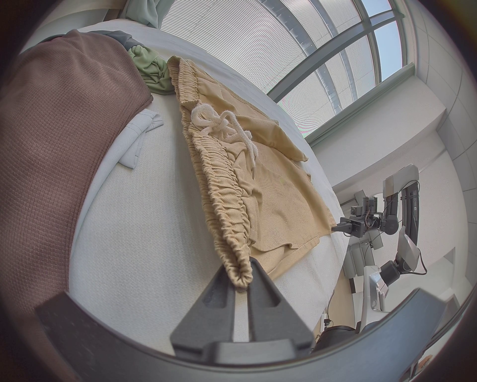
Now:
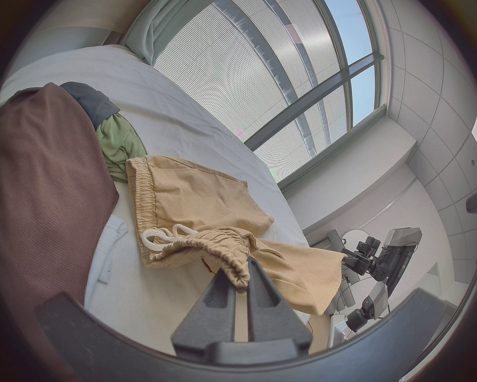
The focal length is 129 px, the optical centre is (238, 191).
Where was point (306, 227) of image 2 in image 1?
[333, 186]
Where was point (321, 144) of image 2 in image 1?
[347, 101]
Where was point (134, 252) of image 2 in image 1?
[170, 143]
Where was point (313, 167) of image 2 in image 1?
[339, 123]
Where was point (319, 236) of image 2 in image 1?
[345, 196]
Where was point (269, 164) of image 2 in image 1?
[292, 119]
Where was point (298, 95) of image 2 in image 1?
[317, 46]
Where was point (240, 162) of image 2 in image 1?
[265, 107]
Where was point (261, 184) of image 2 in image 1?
[289, 132]
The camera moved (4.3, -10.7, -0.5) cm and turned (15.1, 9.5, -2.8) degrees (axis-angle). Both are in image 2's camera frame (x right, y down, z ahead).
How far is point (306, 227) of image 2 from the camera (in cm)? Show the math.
Same point in image 1: (333, 186)
Lens distortion: too large to triangulate
Depth ≈ 186.6 cm
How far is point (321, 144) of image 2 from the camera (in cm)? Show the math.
Same point in image 1: (347, 101)
Lens distortion: too large to triangulate
Depth ≈ 177.6 cm
